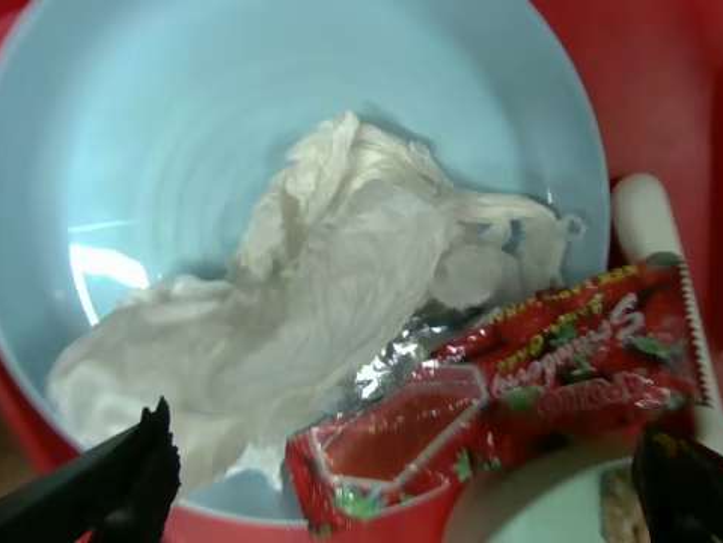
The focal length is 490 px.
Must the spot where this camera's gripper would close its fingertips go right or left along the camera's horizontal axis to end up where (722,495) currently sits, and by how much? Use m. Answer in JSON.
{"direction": "right", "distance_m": 0.043}

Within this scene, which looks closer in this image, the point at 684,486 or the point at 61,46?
the point at 684,486

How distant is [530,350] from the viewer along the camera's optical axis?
5.60 inches

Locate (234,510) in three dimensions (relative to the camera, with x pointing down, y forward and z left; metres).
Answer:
(0.078, 0.163, 0.041)

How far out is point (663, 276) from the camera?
0.447ft

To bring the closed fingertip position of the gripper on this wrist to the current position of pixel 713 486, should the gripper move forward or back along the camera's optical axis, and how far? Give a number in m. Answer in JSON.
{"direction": "back", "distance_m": 0.028}

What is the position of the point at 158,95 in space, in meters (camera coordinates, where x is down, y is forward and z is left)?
(-0.053, 0.154, 0.061)

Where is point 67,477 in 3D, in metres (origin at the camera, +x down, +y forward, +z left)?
(0.030, 0.073, 0.042)

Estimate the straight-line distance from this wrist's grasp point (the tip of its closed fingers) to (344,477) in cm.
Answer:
6.6

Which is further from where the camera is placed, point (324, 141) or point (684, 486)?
point (324, 141)

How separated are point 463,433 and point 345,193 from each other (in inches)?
3.34

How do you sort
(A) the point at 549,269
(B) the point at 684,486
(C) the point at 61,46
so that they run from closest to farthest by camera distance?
1. (B) the point at 684,486
2. (C) the point at 61,46
3. (A) the point at 549,269

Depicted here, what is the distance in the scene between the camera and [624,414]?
5.62 inches

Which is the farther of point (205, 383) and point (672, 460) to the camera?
point (205, 383)

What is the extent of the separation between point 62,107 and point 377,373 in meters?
0.12

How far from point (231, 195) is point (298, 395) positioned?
0.220ft

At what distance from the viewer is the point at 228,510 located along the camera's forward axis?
163mm

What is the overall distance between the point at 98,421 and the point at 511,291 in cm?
13.3

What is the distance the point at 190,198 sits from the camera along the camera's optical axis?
6.28 inches

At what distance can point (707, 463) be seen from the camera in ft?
0.23

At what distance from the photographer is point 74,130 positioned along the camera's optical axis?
0.495 ft

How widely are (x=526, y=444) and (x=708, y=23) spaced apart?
16.3 centimetres

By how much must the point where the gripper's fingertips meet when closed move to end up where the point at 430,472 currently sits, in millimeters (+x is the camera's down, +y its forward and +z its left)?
(29, 56, -14)

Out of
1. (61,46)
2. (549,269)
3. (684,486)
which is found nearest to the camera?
(684,486)

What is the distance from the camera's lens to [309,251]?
0.16m

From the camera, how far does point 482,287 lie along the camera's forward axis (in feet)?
0.54

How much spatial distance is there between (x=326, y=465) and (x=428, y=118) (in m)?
0.12
